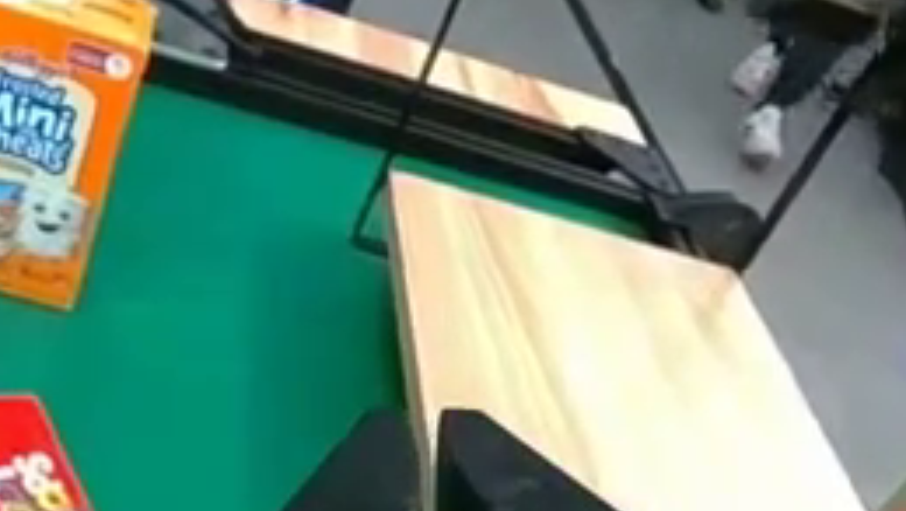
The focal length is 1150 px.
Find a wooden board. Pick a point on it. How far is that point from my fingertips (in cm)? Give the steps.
Where the fingertips would meet: pixel (452, 471), depth ~ 10.9 cm
Wooden board: pixel (582, 334), depth ~ 49.7 cm
Ahead = object depth - fingertip depth = 49.7 - 10.9 = 38.8 cm
Right of the fingertips ~ 9.4 cm
Down from the fingertips ~ 0.6 cm
Distance = sqrt(ahead**2 + right**2 + down**2) = sqrt(38.8**2 + 9.4**2 + 0.6**2) = 39.9 cm
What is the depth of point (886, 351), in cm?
246.4
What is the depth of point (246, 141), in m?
0.62
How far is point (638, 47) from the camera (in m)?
3.54
